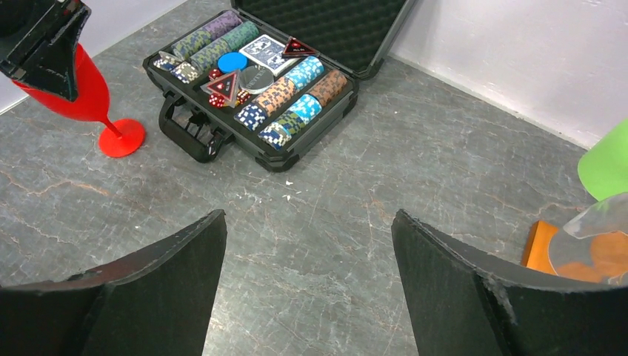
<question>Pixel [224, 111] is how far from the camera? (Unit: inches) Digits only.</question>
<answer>19.7</answer>
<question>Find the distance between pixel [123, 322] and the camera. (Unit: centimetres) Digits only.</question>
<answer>6.8</answer>
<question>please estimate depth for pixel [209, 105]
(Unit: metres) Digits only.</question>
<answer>0.507</answer>
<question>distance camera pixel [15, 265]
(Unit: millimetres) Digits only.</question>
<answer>431</answer>
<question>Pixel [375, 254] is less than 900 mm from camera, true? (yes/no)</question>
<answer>Yes.</answer>
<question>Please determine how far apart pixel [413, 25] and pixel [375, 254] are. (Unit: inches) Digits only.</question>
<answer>17.2</answer>
